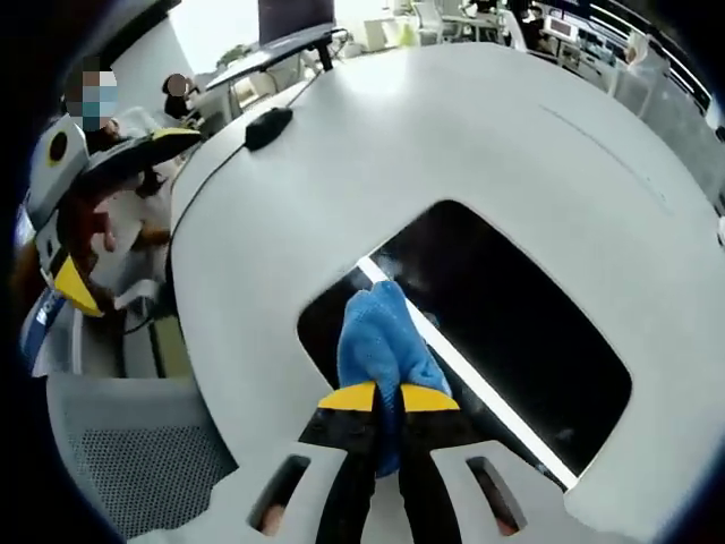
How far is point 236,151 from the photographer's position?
0.295 m

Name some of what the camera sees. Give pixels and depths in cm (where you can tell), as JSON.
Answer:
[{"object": "blue cleaning cloth", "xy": [383, 340], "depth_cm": 12.0}, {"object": "dark rectangular mirror", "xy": [499, 306]}, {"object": "mesh chair", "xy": [125, 453]}, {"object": "white round table", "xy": [374, 136], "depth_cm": 23.9}, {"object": "black computer mouse", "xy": [267, 126], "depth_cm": 27.1}]

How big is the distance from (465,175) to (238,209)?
238 mm

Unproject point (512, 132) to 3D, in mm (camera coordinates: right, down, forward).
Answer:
(167, -177, 217)

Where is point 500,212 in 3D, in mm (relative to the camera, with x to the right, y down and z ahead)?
(101, -53, 172)

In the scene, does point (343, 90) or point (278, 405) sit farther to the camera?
point (343, 90)

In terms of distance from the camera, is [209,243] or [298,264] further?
[209,243]

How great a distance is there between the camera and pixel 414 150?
0.716 feet

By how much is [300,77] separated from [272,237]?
0.919m

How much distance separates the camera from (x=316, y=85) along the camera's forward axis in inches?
14.67

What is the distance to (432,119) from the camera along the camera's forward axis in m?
0.242

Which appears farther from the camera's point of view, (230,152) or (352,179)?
(230,152)

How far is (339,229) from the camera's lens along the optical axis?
18.8cm

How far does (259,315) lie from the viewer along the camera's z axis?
16.8 centimetres

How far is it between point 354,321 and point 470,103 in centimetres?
33.3

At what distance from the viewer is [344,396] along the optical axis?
90 millimetres

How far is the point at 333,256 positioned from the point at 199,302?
0.145 meters

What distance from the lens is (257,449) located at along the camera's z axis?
12.4cm
